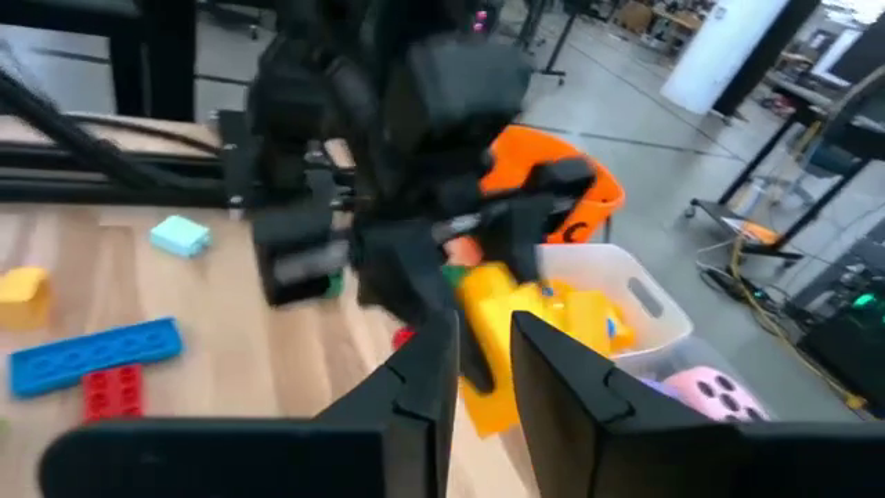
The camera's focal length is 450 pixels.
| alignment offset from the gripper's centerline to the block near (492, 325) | right 11 mm; down 44 mm |
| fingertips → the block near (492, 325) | 89 mm |
